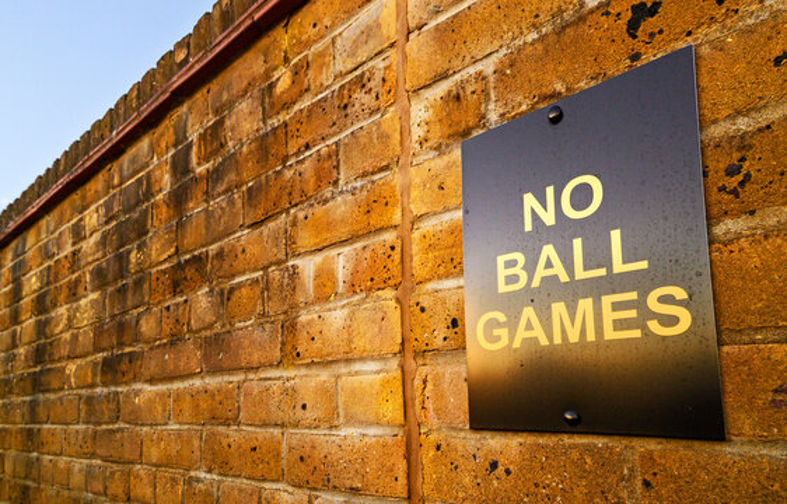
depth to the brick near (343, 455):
1.06 m
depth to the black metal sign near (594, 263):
0.82 m
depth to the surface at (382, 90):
1.07 m
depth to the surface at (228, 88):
1.39 m
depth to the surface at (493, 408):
0.88 m
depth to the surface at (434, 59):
1.01 m
